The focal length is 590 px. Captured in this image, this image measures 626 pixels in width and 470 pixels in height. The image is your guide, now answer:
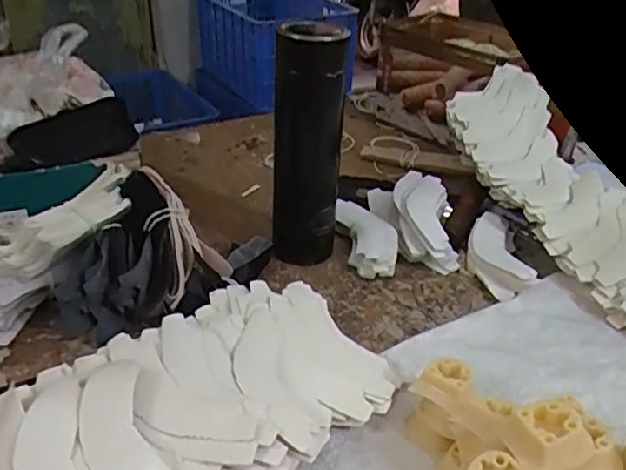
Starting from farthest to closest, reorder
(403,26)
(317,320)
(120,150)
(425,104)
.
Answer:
1. (403,26)
2. (425,104)
3. (120,150)
4. (317,320)

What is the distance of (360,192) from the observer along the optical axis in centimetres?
74.5

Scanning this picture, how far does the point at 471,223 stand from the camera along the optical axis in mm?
654

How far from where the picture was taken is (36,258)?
49.1cm

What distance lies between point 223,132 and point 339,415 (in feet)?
2.01

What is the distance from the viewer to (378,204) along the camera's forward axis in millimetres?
704

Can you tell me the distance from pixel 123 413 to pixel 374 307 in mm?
266

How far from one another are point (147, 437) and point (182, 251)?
20.5 cm

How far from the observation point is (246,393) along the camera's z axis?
38.1 cm

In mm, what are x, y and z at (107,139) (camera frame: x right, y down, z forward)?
(-203, -94, 581)

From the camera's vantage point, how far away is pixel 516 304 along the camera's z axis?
0.55 meters

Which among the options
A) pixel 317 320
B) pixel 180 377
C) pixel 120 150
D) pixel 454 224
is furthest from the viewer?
pixel 454 224

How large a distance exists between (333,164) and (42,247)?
0.901 ft

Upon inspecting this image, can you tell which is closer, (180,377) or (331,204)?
(180,377)

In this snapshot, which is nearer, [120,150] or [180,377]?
[180,377]

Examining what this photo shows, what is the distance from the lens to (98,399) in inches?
14.22

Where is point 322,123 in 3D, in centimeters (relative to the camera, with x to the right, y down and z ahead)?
(0.9, -10.6, 55.7)

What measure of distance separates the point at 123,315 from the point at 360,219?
0.28 meters

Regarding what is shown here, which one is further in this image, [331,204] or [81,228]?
[331,204]

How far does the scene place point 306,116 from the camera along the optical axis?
21.95 inches

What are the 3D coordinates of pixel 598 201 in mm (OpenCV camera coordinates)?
(298, -35, 615)

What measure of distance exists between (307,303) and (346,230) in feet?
0.65

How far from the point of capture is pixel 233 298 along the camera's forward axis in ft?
1.51
